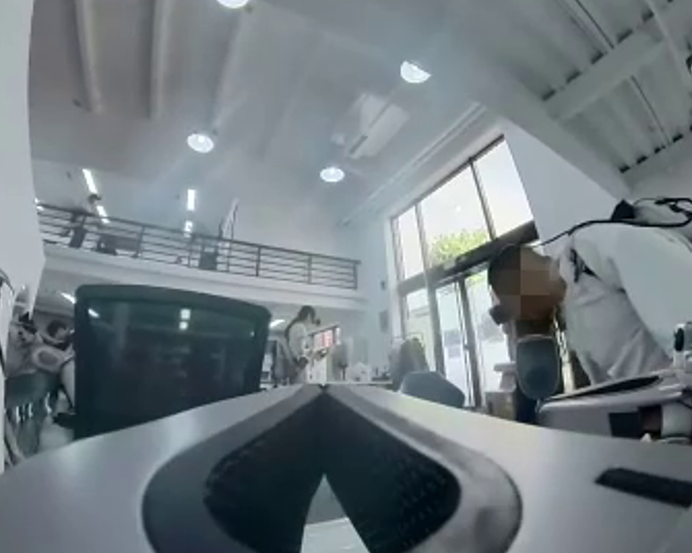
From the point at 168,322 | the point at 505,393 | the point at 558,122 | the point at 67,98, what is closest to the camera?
the point at 168,322

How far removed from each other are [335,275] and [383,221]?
164.3 cm

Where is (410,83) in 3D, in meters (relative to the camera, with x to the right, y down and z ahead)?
(1.060, -3.044, 4.288)

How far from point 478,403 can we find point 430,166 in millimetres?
4364

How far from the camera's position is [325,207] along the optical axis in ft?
24.142

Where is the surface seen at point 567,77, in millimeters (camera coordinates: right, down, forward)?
(1626, -1368, 1681)

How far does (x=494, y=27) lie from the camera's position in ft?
4.522

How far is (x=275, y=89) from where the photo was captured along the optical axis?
4809 mm

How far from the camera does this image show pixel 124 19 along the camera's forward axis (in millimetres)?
3309

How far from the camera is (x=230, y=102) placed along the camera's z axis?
4.974 m

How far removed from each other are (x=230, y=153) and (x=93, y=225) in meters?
3.255

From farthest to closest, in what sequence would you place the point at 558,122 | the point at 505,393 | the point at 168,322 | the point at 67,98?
the point at 67,98, the point at 505,393, the point at 558,122, the point at 168,322

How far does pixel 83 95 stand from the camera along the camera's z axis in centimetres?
435.4

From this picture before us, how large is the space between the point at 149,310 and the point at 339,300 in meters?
6.353

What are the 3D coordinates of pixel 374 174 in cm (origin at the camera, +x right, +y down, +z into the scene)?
(63.4, -218.1, 635.8)

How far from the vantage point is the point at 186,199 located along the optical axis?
5.957m

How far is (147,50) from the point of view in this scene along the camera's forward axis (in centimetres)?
395.6

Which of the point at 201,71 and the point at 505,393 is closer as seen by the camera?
the point at 505,393

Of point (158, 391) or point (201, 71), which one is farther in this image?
point (201, 71)

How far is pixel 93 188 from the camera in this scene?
503.0cm

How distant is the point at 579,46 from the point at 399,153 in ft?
14.766

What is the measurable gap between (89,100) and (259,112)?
142.88 inches

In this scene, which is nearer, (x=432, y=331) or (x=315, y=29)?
(x=315, y=29)
